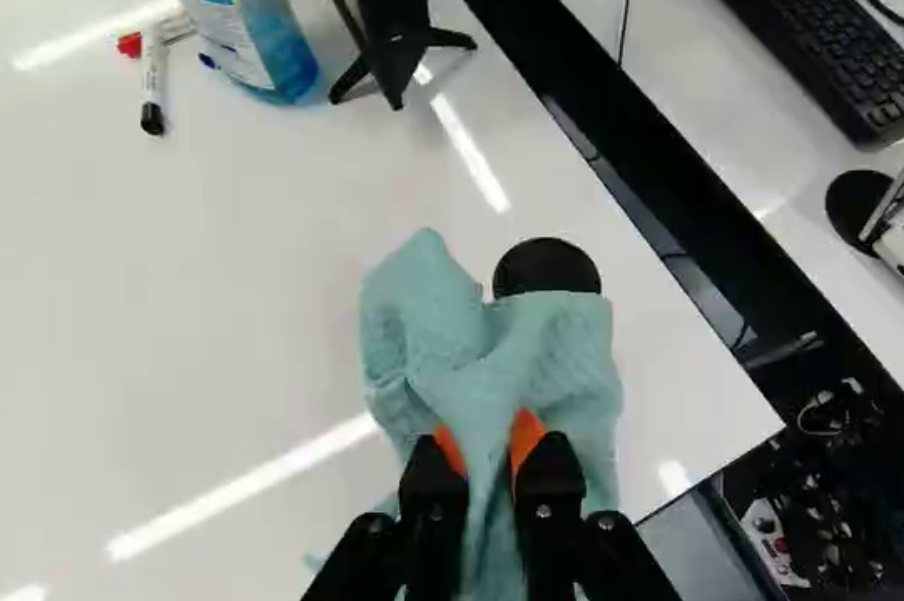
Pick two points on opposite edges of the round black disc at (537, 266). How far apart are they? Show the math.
True size ≈ 8.1 cm
Edge pixels: (496, 268), (593, 265)
Apparent size = √((593 - 496)² + (268 - 265)²) = 97 px
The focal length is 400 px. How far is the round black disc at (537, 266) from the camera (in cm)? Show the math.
Depth = focal length · true size / apparent size = 400 · 8.1 / 97 = 33.4 cm
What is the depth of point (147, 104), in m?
0.368
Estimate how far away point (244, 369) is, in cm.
31.4
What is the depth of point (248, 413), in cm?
30.4
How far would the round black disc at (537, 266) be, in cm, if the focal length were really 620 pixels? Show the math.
Depth = focal length · true size / apparent size = 620 · 8.1 / 97 = 51.8 cm
